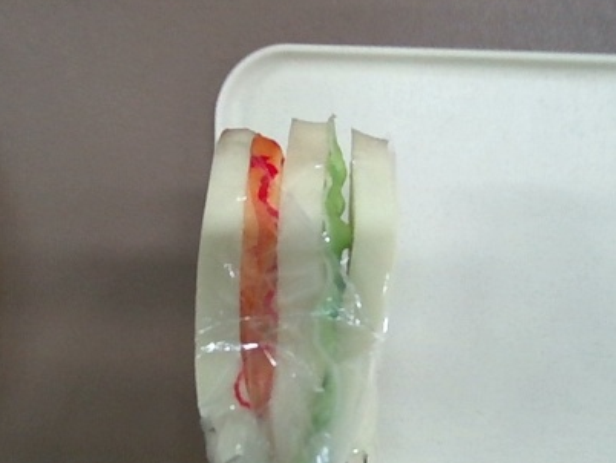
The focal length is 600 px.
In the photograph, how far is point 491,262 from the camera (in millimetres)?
280

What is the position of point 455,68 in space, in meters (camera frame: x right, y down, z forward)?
(0.068, -0.074, 0.274)

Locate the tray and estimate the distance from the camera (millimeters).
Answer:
[583,313], 276 millimeters

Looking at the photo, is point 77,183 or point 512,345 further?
point 77,183

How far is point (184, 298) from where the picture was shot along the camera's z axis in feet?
1.025

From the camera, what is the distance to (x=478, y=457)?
0.293 meters

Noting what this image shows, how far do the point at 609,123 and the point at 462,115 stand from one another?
0.217ft

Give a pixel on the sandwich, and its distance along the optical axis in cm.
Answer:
[293, 296], 13.9 cm

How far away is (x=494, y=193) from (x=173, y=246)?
0.161 meters

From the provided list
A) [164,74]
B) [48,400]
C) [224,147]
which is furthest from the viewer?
[48,400]

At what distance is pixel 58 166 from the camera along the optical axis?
31.4 centimetres

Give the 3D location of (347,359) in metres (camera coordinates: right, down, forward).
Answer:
(0.009, 0.030, 0.135)

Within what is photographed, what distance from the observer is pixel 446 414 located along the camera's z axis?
29.3 centimetres

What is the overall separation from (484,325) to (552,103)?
10.8cm

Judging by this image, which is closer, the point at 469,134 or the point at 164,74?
the point at 469,134

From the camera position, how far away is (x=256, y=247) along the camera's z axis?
147 mm

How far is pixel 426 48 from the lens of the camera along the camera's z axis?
0.277 metres

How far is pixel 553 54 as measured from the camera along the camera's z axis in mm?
262

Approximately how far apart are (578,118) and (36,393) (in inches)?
12.43
